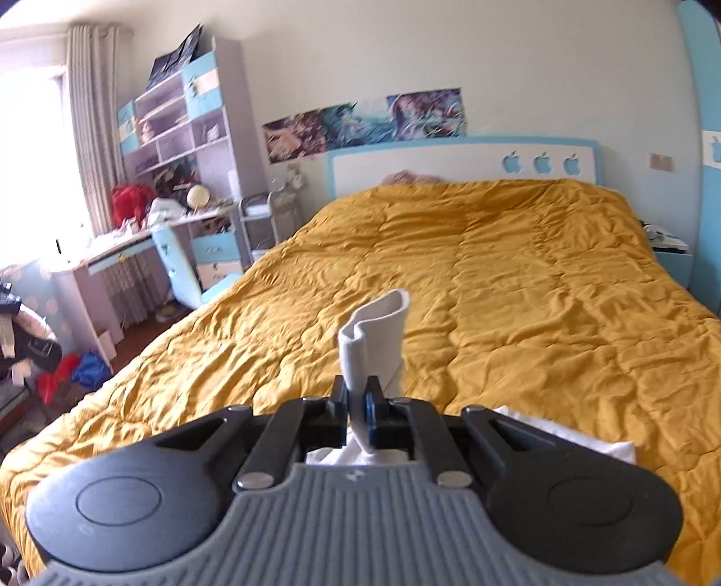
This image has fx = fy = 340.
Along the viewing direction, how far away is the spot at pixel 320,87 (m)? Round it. 1.7
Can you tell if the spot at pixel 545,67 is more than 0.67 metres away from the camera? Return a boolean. True
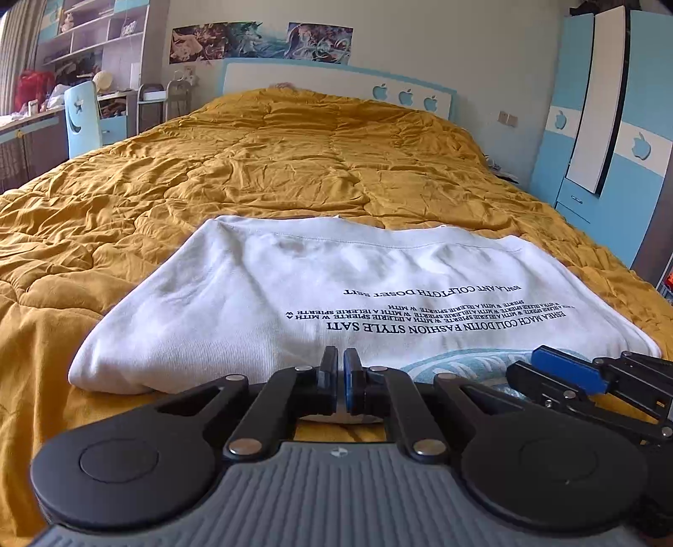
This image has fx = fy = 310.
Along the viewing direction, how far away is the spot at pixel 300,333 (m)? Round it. 0.2
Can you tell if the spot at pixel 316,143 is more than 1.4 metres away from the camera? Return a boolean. False
